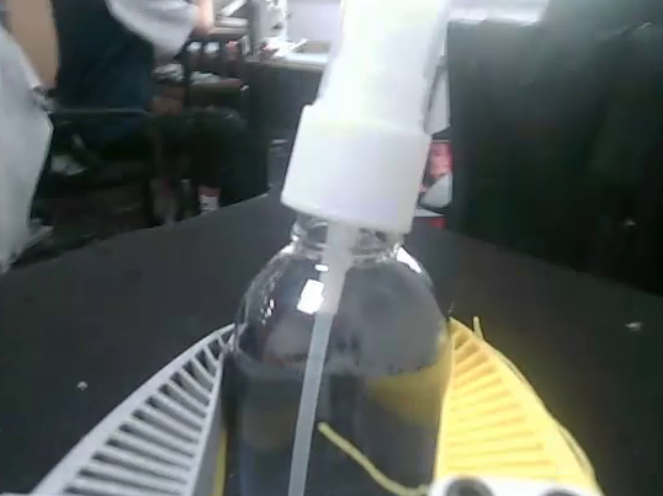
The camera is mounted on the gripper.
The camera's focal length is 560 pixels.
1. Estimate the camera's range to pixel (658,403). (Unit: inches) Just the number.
12.0
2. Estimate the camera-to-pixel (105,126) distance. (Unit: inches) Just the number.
58.7
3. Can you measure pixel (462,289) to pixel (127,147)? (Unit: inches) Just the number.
53.0
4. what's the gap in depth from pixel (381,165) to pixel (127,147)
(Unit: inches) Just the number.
57.2
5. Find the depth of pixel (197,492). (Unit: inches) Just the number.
3.4
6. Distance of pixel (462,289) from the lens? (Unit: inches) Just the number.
16.5
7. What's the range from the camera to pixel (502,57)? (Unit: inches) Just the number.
22.1
